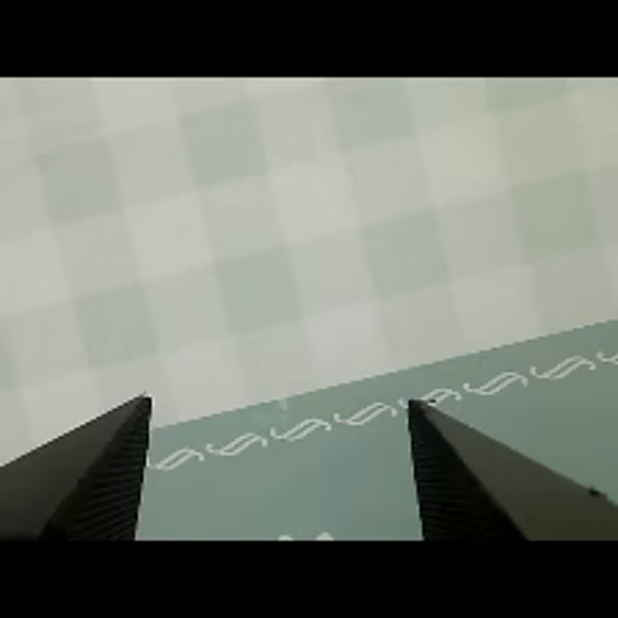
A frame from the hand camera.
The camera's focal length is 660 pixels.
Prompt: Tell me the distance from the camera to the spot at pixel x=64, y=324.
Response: Roughly 35.1cm from the viewpoint.

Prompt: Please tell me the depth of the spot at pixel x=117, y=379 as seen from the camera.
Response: Roughly 35.2cm.

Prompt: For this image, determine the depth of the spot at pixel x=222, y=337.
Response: 34.8cm.

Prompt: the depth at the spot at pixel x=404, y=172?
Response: I'd say 34.0cm.

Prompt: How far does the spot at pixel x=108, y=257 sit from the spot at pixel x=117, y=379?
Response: About 6.4cm, straight-line.

